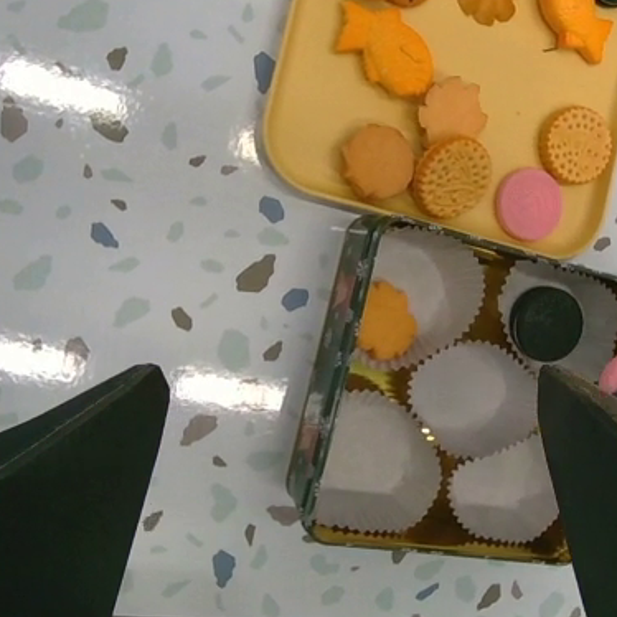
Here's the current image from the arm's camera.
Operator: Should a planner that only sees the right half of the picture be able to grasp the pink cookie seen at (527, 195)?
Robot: yes
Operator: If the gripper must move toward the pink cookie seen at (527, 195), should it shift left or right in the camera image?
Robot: right
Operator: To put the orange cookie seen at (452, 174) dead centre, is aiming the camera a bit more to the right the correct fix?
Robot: yes
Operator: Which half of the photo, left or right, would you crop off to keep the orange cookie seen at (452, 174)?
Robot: left
